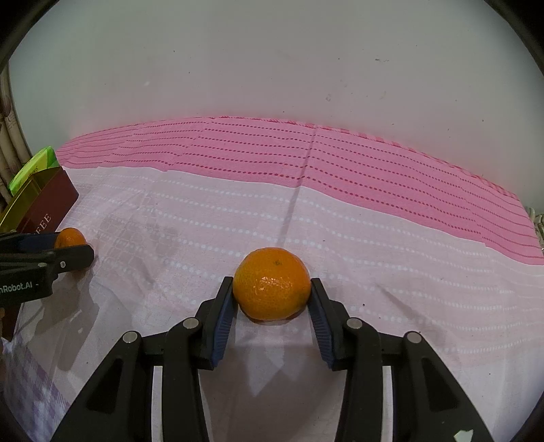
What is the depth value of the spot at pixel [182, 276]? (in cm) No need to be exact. ~13 centimeters
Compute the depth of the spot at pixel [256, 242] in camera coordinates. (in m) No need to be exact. ~0.14 meters
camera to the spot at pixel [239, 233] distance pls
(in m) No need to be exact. ~0.15 meters
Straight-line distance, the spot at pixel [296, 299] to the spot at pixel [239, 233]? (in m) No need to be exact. ~0.07 meters
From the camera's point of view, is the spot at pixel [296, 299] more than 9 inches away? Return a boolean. False
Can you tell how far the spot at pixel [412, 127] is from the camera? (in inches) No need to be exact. ~9 inches
